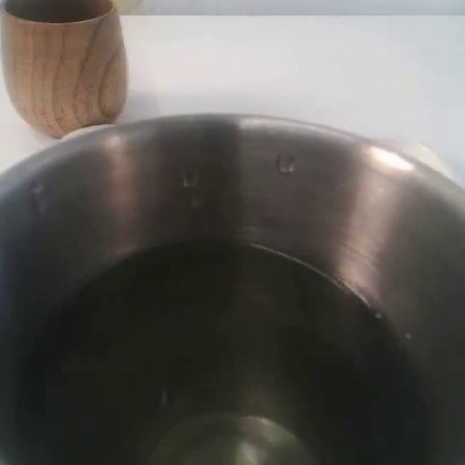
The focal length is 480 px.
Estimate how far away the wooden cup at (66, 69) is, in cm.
28.3
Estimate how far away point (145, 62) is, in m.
0.416
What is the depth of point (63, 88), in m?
0.283
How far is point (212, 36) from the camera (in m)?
0.475
